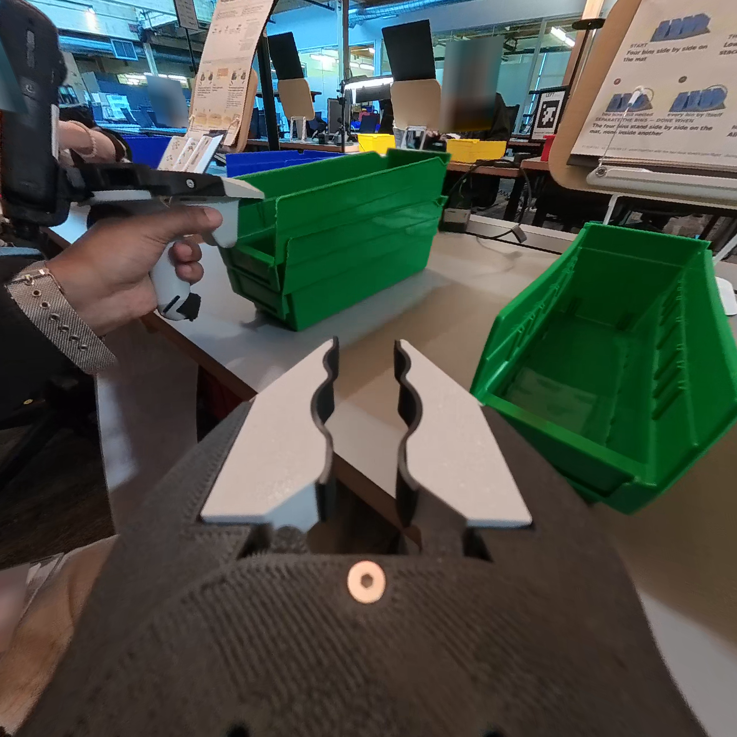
the point at (75, 289)-the point at (584, 165) closer to camera	The point at (75, 289)
the point at (385, 192) to the point at (351, 278) dist	10 centimeters
lens-to-point at (257, 159) distance	83 centimeters
the point at (351, 278) z-depth	36 centimeters
